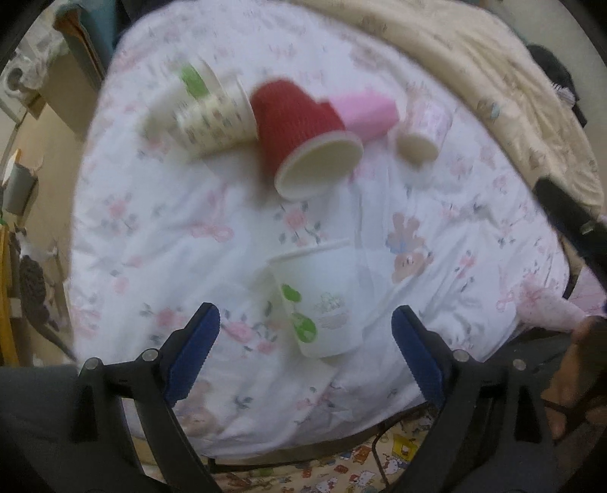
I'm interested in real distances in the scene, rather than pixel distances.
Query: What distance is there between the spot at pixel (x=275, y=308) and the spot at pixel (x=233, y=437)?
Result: 13.9cm.
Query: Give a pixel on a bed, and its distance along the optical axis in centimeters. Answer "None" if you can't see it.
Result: (x=170, y=265), 19.1cm
